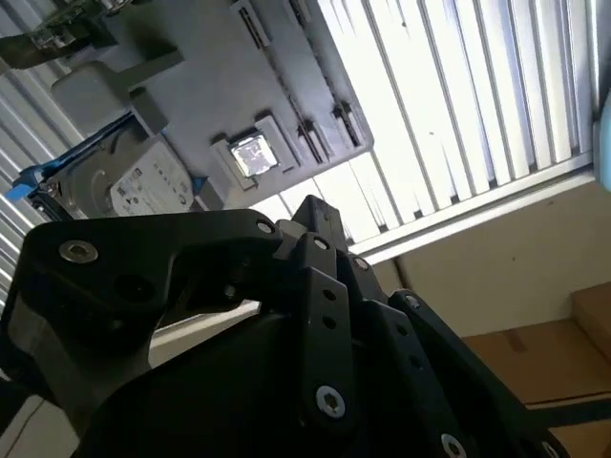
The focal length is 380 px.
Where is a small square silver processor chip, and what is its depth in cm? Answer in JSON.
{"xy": [253, 155], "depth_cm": 34.4}
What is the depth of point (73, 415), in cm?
6.2
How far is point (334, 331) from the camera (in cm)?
7.9
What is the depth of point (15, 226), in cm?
40.4
